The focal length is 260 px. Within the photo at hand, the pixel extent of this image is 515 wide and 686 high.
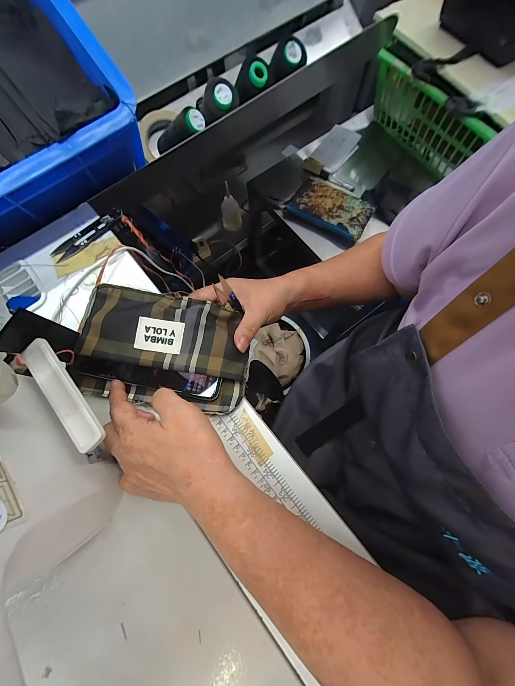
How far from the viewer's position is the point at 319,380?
1.485 ft

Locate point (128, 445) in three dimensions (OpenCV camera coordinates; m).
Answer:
(-0.103, 0.081, 0.203)

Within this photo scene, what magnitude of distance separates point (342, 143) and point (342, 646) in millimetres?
966

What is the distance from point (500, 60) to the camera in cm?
55.0

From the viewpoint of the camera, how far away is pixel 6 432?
0.170 m

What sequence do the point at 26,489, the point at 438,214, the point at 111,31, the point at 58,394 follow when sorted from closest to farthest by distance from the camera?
the point at 26,489
the point at 58,394
the point at 438,214
the point at 111,31

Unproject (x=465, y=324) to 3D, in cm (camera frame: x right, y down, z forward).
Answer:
(16.0, -1.4, 19.6)

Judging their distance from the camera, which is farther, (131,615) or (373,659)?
(131,615)

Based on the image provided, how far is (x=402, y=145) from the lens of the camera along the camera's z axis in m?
0.721

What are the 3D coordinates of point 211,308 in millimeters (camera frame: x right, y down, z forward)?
(-52, -40, 294)

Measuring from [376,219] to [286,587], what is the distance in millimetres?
743

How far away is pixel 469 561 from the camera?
213mm

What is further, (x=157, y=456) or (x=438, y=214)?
(x=438, y=214)

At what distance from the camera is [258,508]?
0.181m

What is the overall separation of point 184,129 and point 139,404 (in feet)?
1.329

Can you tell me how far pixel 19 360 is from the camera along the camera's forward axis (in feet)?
0.731

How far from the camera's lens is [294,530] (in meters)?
0.180

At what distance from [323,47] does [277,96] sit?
0.952 feet

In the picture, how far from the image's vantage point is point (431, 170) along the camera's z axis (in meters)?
0.686

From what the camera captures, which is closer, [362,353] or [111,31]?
[362,353]

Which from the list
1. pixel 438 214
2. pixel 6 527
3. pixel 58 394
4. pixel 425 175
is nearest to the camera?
pixel 6 527

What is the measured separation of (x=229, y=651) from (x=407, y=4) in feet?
3.948

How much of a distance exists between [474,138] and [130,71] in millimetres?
744
